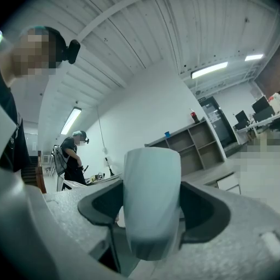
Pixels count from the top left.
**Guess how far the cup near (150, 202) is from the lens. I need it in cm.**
6.4 centimeters

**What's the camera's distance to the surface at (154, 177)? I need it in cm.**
6.9 centimeters

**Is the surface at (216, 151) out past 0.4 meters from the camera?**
yep

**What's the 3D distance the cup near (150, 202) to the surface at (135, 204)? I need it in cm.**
1.5 centimeters

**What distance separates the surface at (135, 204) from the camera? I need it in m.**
0.068 meters

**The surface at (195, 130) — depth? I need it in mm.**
938 millimeters

